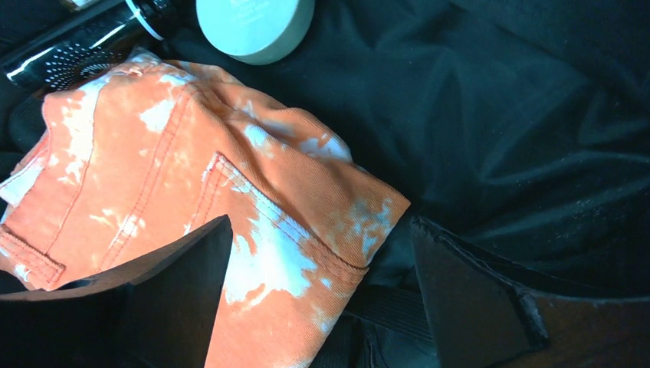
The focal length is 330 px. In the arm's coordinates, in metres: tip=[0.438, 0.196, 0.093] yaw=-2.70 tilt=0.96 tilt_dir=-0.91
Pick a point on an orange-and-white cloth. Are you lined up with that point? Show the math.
Orange-and-white cloth: at (170, 149)
Spot straight below the gripper: (329, 220)
Offset right in the picture: about -0.103 m
Offset up in the picture: about 0.041 m
Picture right, in the arm's axes = (cos(yaw), sin(yaw)) = (cos(-2.70), sin(-2.70)) = (-0.904, -0.427)
Picture up, in the arm's axes = (-sin(yaw), cos(yaw)) = (0.427, -0.904)
Move = offset right * picture right + offset up * picture up = -0.103 * (-0.904, -0.427) + 0.041 * (0.427, -0.904) = (0.111, 0.007) m
Goal = tip + move = (0.438, 0.196) + (0.111, 0.007) = (0.549, 0.203) m
Distance to move = sqrt(0.111^2 + 0.007^2) = 0.111 m
Lined up (within 0.02 m)? 0.111 >= 0.02, so no
